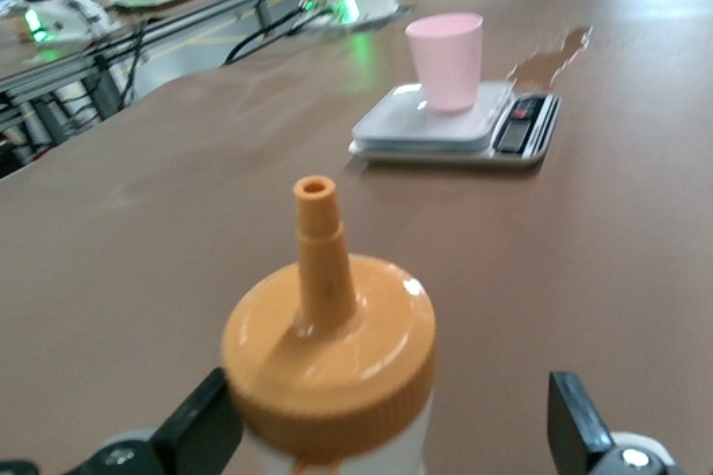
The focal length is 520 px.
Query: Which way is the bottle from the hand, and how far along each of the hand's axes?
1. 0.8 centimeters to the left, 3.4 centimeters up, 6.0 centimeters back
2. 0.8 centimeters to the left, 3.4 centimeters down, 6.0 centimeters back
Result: 1. 0.8 centimeters to the left, 3.4 centimeters up, 6.0 centimeters back
